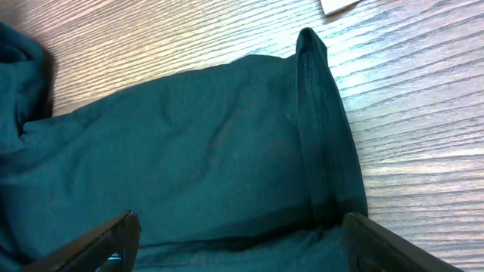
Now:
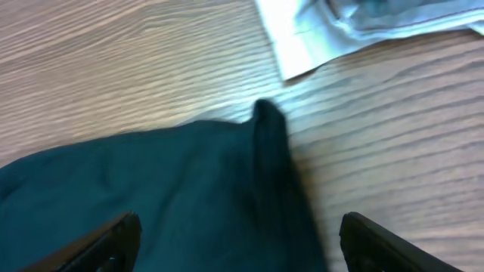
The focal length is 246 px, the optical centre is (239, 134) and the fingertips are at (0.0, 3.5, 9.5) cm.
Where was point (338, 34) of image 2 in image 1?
out of view
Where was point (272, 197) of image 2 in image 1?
[313, 121]
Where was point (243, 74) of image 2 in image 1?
[286, 14]
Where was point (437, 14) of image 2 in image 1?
out of view
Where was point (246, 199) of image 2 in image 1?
[289, 124]
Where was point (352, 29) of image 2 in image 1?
out of view
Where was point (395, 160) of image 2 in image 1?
[429, 86]
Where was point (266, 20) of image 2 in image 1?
out of view
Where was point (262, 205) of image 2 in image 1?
[303, 129]
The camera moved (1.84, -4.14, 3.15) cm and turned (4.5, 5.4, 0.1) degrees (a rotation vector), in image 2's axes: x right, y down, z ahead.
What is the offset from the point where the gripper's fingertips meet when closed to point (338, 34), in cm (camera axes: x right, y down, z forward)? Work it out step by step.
In image 1: out of view, so can't triangulate
Estimated depth ≈ 16.5 cm
Right of the camera = (x - centre x) * depth / focal length = (338 - 239) * 16.5 / 246 = 6.6 cm
Down from the camera = (y - centre y) * depth / focal length = (34 - 134) * 16.5 / 246 = -6.7 cm
Offset = (right, down, depth) - fingertips = (6.6, -6.7, 16.5) - (0.0, 3.5, 9.5) = (6.6, -10.2, 7.0) cm
Between the fingers? no
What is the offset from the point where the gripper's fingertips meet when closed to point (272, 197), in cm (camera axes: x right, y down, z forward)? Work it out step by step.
In image 1: (313, 121)
Lens distortion: small
Without the rotation = (313, 121) rotated by (-4.5, -5.4, -0.1) degrees = (288, 140)
Shift in y = 140 - 197 = -57 px
Pixels from centre = 140 - 134 = 6 px
Depth = (focal length * move down - pixels from centre * move ahead) / shift = (246 * (-4.14) - 6 * 3.15) / (-57) = (-1018.44 - 18.9) / (-57) = -1037.34 / (-57) = 18.2 cm
Right of the camera = (x - centre x) * depth / focal length = (272 - 239) * 18.2 / 246 = 2.4 cm
Down from the camera = (y - centre y) * depth / focal length = (197 - 134) * 18.2 / 246 = 4.7 cm
Offset = (right, down, depth) - fingertips = (2.4, 4.7, 18.2) - (0.0, 3.5, 9.5) = (2.4, 1.2, 8.7) cm
Between the fingers? no
